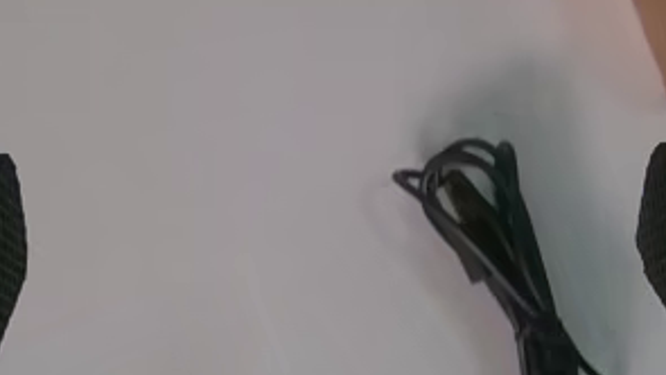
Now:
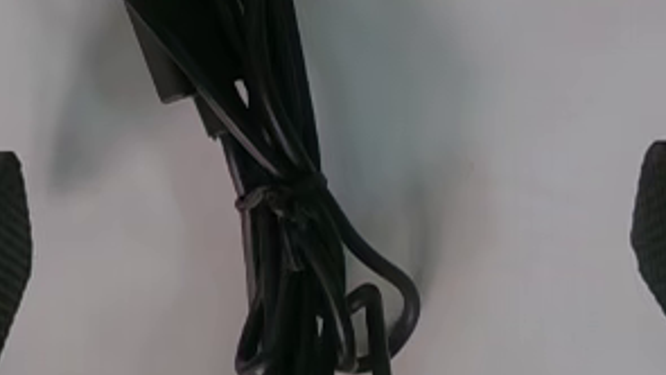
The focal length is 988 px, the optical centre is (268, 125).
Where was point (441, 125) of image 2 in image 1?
[619, 295]
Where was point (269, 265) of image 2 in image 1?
[537, 367]
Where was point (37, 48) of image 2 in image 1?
[391, 262]
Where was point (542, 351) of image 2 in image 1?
out of view
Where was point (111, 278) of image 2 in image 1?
out of view
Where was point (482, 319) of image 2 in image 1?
out of view
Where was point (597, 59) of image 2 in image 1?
out of view
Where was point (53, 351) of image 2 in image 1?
out of view
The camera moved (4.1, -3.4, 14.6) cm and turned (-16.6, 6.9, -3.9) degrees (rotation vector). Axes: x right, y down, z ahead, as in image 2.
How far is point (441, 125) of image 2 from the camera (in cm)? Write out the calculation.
In image 1: (619, 295)
Lens distortion: small
With the camera's turn undone = (619, 295) rotated by (16.6, -6.9, 3.9) degrees = (484, 24)
Disparity in y = 24 - 125 = -101 px
Pixels from centre = 24 - 125 = -101 px
Depth = (focal length * move down - pixels from centre * move ahead) / disparity = (988 * (-3.4) - (-101) * 14.6) / (-101) = (-3359.2 - (-1474.6)) / (-101) = -1884.6 / (-101) = 18.7 cm
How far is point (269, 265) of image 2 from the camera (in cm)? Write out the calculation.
In image 1: (537, 367)
Lens distortion: small
With the camera's turn undone = (537, 367) rotated by (16.6, -6.9, 3.9) degrees = (400, 86)
Disparity in y = 86 - 265 = -179 px
Pixels from centre = 86 - 125 = -39 px
Depth = (focal length * move down - pixels from centre * move ahead) / disparity = (988 * (-3.4) - (-39) * 14.6) / (-179) = (-3359.2 - (-569.4)) / (-179) = -2789.8 / (-179) = 15.6 cm
